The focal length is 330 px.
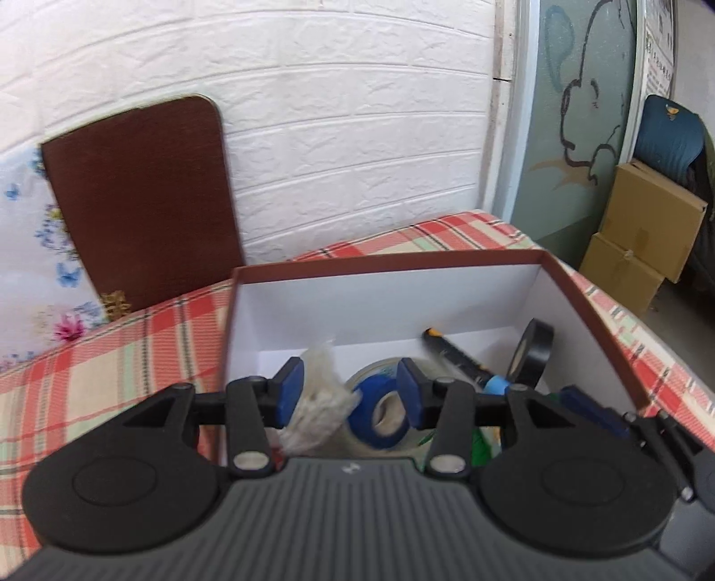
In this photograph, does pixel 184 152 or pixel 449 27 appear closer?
pixel 184 152

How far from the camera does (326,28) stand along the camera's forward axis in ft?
0.988

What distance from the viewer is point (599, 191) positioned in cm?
89.6

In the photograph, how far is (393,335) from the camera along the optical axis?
30.0cm

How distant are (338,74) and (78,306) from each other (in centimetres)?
41.8

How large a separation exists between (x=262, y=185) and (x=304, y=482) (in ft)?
1.232

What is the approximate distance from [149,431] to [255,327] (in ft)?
0.672

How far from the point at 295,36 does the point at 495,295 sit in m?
0.347

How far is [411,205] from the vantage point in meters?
0.524

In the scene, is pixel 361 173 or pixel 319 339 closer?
pixel 319 339

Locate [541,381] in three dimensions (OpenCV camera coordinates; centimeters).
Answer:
(17.4, 8.5, 25.7)

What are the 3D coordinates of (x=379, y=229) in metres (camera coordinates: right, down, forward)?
(0.048, -0.092, 0.516)

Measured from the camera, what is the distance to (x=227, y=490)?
5.2cm

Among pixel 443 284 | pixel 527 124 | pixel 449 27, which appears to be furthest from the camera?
pixel 527 124

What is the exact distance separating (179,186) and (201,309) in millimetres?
135

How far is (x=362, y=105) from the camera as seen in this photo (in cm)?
38.4

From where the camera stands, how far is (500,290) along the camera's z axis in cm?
28.2

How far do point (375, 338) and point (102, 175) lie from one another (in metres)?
0.317

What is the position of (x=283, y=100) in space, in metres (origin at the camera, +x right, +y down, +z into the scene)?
(-0.074, -0.213, 0.332)

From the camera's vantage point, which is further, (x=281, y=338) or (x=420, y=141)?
(x=420, y=141)

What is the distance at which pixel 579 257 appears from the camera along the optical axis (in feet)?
3.444

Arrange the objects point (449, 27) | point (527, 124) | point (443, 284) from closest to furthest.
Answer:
1. point (443, 284)
2. point (449, 27)
3. point (527, 124)

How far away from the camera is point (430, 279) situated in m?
0.263
